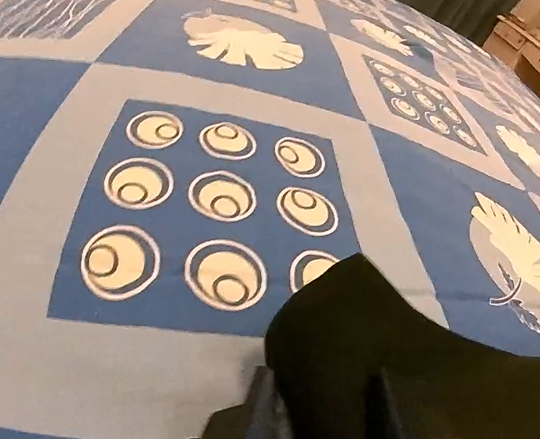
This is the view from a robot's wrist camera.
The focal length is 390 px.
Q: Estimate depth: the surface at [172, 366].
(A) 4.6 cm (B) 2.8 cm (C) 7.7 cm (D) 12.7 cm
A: D
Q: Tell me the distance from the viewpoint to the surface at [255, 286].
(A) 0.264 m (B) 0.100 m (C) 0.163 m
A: C
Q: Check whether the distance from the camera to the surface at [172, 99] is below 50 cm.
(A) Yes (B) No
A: A
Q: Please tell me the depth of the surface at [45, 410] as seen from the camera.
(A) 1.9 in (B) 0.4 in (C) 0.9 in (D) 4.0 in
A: D
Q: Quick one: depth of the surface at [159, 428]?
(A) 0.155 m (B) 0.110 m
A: B
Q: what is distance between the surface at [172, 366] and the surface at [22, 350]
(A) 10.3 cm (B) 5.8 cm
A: B
